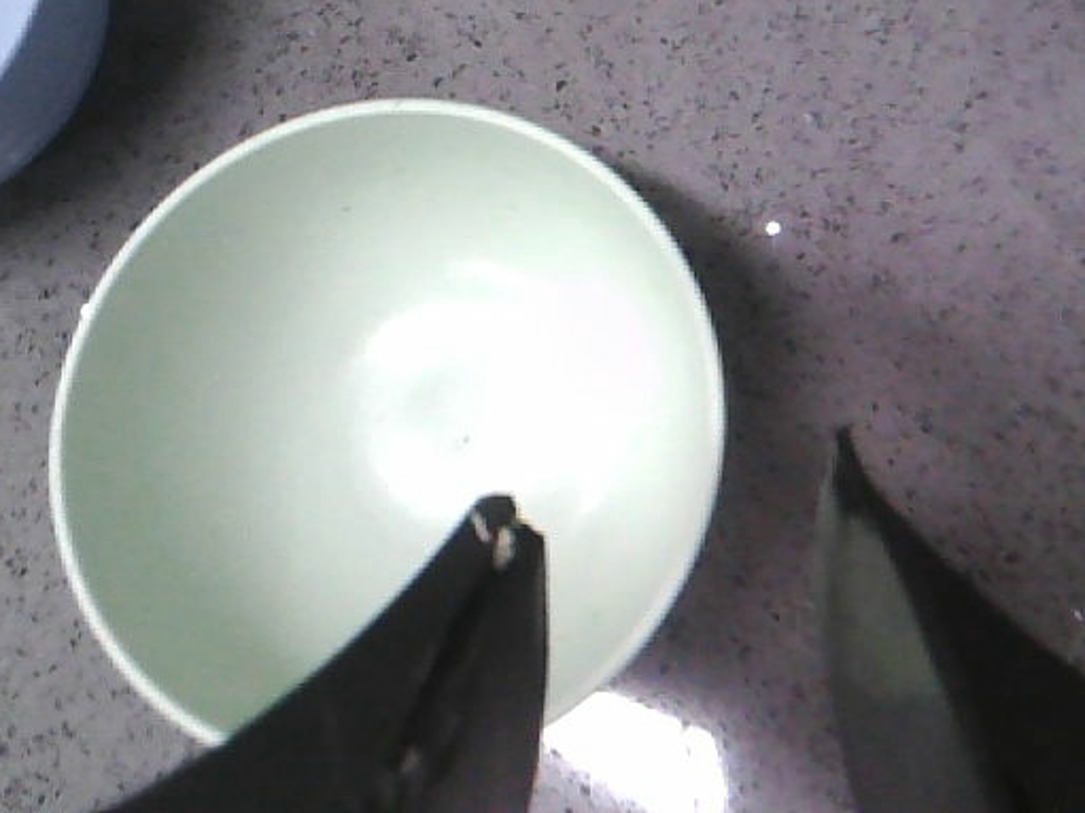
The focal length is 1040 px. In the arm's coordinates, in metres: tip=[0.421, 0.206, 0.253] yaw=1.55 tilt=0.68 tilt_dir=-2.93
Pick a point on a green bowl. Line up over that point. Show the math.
Green bowl: pixel (387, 410)
Going straight down, the gripper lands at: (772, 578)
Gap right in the picture ≈ -0.090 m
Gap up in the picture ≈ 0.041 m
Picture right, in the arm's axes = (cos(yaw), sin(yaw)) = (cos(1.55), sin(1.55)) = (0.021, 1.000)
Picture up, in the arm's axes = (-sin(yaw), cos(yaw)) = (-1.000, 0.021)
Move = gap right · picture right + gap up · picture up = -0.090 · (0.021, 1.000) + 0.041 · (-1.000, 0.021) = (-0.043, -0.089) m
New position = tip + move = (0.421, 0.206) + (-0.043, -0.089) = (0.378, 0.117) m
Distance to move = √((-0.043)² + (-0.089)²) = 0.099 m
Already lined up (within 0.02 m)? 0.099 ≥ 0.02, so no
